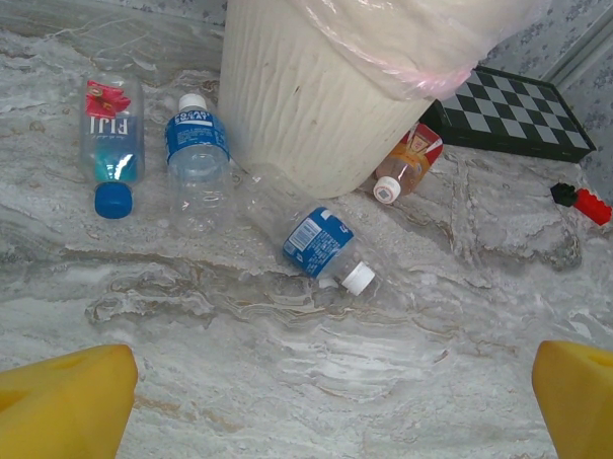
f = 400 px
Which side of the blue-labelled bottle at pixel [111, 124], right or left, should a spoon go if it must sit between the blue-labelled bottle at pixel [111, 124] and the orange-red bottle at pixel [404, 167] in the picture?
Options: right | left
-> right
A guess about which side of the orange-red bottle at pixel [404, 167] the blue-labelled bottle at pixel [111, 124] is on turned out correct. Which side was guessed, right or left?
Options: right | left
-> left
